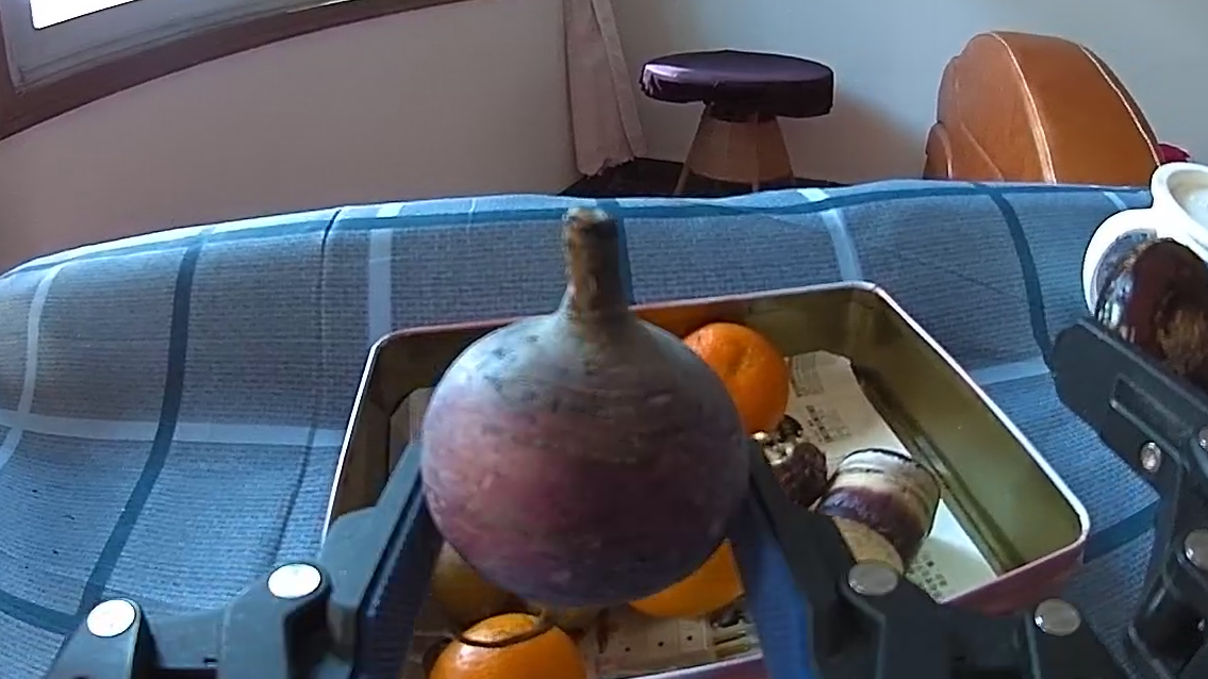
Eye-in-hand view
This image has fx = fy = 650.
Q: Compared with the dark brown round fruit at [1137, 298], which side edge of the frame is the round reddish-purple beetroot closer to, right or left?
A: Left.
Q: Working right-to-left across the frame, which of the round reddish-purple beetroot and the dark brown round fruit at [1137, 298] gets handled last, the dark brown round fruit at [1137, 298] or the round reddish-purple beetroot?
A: The round reddish-purple beetroot.
